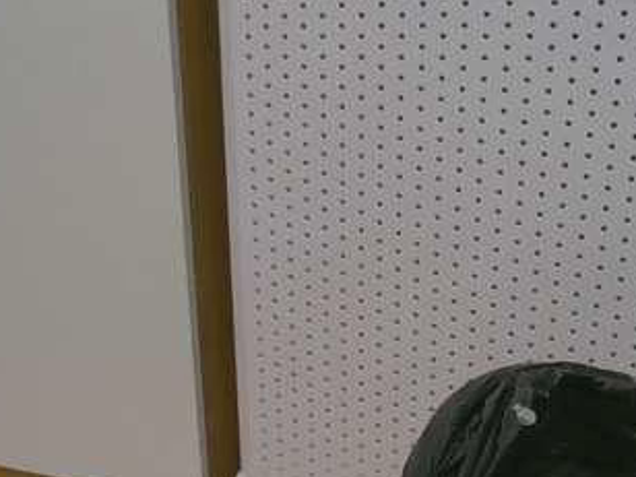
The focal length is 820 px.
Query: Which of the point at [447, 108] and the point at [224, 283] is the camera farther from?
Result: point at [224, 283]
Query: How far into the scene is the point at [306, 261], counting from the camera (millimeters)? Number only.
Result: 750
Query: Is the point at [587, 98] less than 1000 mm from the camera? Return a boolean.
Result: True
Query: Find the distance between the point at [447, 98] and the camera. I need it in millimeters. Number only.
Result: 671
